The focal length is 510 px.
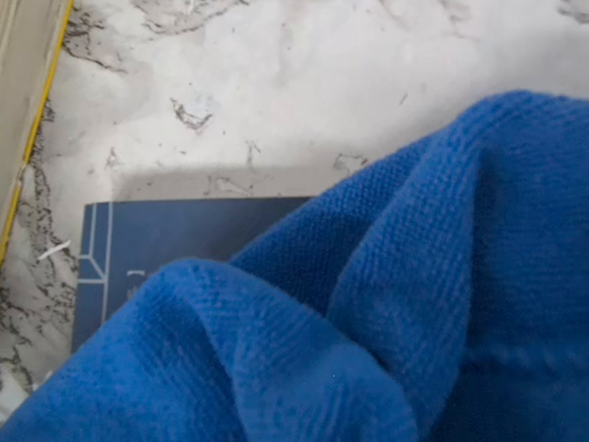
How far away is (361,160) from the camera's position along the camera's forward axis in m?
0.12

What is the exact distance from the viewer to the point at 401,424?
0.07m

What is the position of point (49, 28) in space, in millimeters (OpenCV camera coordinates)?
(-73, -55, 158)

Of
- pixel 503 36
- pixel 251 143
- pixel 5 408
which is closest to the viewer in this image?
pixel 503 36

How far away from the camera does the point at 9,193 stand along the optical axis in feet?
0.53

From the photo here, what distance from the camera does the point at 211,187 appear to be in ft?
0.45

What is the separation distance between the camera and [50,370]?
15.2 centimetres

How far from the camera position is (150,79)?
14.9 cm

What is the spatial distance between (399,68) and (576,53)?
0.131ft

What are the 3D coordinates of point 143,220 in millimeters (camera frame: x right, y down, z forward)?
(-36, -1, 132)

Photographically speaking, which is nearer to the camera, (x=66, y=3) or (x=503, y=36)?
(x=503, y=36)

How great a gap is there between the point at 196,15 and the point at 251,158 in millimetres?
44

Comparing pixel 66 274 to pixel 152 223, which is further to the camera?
pixel 66 274

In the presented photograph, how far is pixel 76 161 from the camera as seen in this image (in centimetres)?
15.6

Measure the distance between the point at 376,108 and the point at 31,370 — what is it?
0.12m

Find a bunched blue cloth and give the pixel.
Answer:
[366,344]

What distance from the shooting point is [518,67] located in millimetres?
110

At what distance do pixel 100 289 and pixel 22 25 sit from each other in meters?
0.07
